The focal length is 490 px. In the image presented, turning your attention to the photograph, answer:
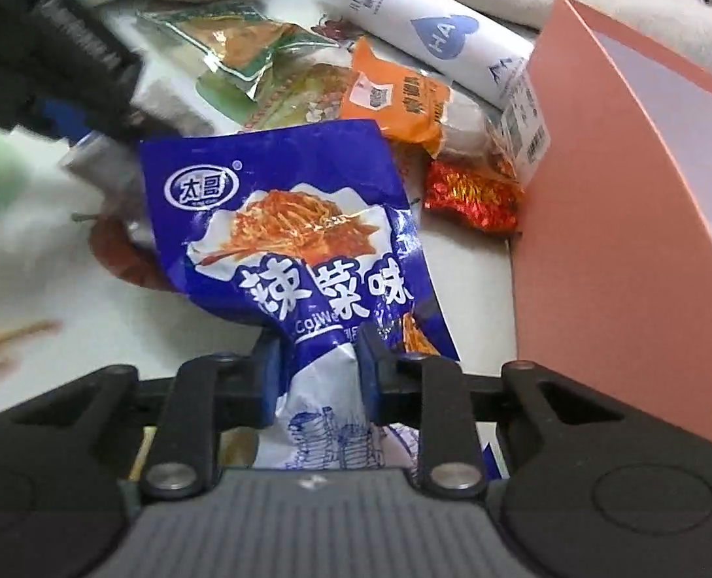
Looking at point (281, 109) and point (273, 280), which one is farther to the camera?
point (281, 109)

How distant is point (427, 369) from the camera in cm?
9.5

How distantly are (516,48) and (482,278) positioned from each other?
7.44 inches

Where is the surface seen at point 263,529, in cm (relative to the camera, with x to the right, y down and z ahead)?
(-1.0, 2.8, 5.0)

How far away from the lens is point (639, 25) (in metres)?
0.44

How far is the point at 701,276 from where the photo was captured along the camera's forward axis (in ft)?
0.36

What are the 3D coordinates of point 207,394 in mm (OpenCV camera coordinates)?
(-25, 19, 80)

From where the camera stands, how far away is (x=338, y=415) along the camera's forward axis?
12.4cm

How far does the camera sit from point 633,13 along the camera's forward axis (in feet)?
1.41

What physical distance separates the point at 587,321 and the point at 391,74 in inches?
7.26

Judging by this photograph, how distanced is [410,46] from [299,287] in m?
0.29

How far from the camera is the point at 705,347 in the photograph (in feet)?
0.33

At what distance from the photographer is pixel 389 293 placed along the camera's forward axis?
5.84 inches

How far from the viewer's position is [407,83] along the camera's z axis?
263mm

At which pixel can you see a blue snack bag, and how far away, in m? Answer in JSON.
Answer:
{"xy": [288, 222], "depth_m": 0.147}

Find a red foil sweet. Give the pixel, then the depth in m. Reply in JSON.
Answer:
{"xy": [471, 196], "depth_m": 0.255}

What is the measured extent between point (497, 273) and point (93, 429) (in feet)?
0.72

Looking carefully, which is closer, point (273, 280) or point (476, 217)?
point (273, 280)

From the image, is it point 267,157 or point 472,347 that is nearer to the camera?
point 267,157
